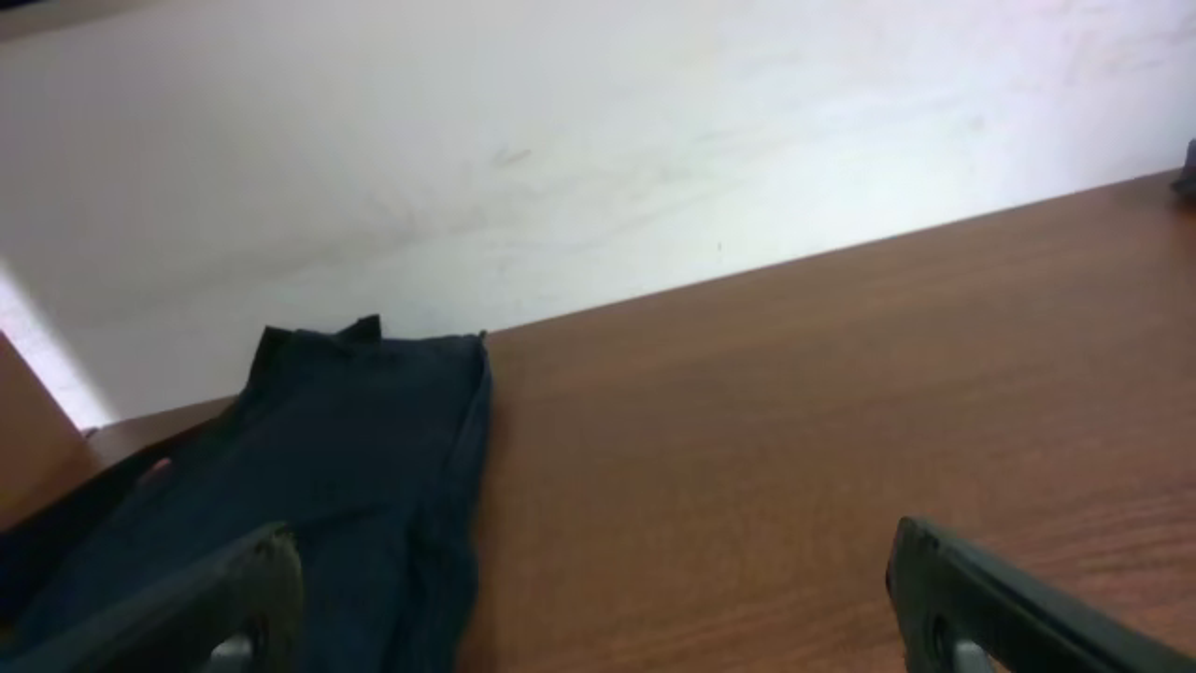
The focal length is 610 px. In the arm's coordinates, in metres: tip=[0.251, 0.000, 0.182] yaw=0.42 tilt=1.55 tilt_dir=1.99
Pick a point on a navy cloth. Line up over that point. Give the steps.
Navy cloth: pixel (342, 451)
Spot straight below the gripper: below the picture
Offset right in the picture ≈ -0.204 m
Offset up in the picture ≈ 0.253 m
Picture right, in the arm's axes = (cos(yaw), sin(yaw)) = (cos(0.42), sin(0.42)) = (0.913, 0.408)
Picture up, in the arm's axes = (-sin(yaw), cos(yaw)) = (-0.408, 0.913)
Move = offset right × picture right + offset up × picture up = -0.204 × (0.913, 0.408) + 0.253 × (-0.408, 0.913) = (-0.289, 0.148) m
Goal = tip + move = (0.251, 0.000) + (-0.289, 0.148) = (-0.038, 0.148) m
Distance to move = √((-0.289)² + 0.148²) = 0.325 m
Lined up already (within 0.02 m)? 0.325 ≥ 0.02, so no
